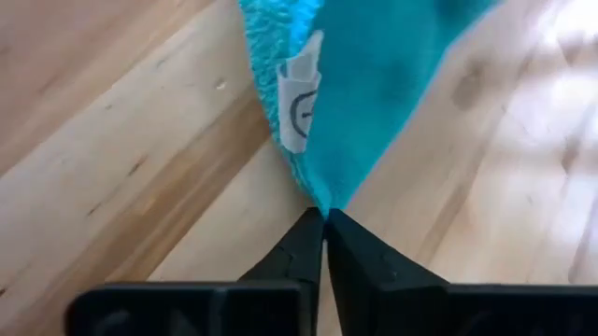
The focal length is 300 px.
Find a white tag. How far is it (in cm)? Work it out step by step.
Location: (297, 85)
Edge pixels: (295, 152), (300, 52)
Span in pixels = sqrt((300 - 295)^2 + (152 - 52)^2) = 100 px
True span: about 3.2 cm
Distance from the camera = focal length * true span / span in pixels = 300 * 3.2 / 100 = 9.6 cm
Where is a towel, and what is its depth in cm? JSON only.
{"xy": [346, 54], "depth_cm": 12.4}
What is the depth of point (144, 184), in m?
0.090
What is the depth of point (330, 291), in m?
0.121
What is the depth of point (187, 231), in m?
0.095
